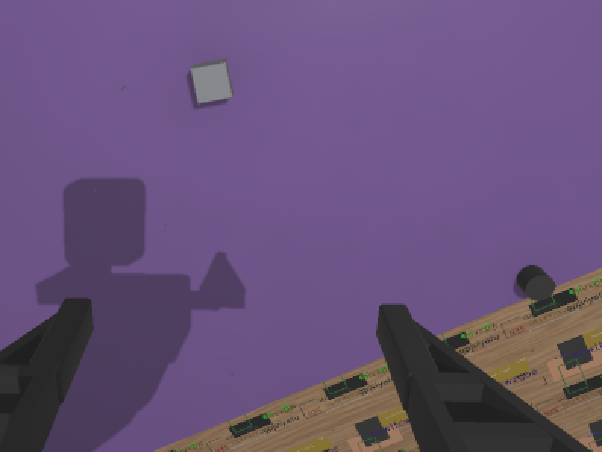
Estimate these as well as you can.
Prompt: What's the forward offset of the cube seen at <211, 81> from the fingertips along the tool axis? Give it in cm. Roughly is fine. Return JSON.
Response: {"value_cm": 20}

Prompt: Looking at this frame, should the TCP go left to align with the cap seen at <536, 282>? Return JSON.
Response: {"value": false}

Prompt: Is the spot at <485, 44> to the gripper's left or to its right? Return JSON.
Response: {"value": "right"}

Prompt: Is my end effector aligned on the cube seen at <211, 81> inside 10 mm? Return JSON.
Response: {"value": false}

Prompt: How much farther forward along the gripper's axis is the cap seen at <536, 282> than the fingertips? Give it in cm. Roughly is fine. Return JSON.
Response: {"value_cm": 20}

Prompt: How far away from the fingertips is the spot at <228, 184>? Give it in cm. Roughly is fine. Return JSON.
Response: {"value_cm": 23}

